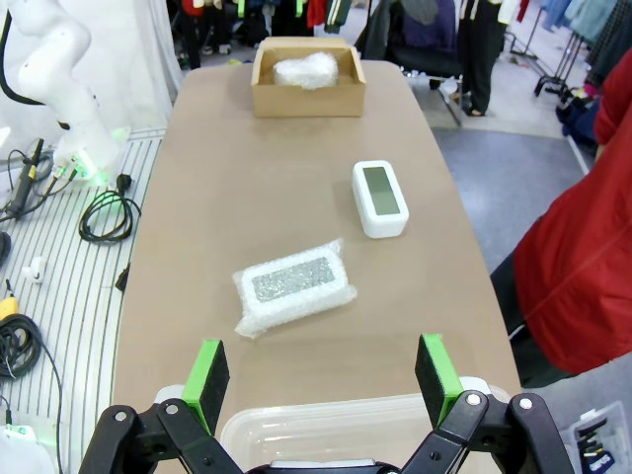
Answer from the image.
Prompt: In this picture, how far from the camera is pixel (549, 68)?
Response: The camera is 2951 mm from pixel (549, 68).

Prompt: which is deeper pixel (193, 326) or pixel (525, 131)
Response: Probably pixel (525, 131).

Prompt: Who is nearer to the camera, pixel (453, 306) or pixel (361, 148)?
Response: It looks like pixel (453, 306) is nearer.

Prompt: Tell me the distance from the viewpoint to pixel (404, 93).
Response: Pixel (404, 93) sits about 849 mm away.

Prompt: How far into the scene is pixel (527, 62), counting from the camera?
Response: About 3070 mm from the camera.

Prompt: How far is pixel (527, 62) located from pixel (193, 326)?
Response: Roughly 4134 mm.

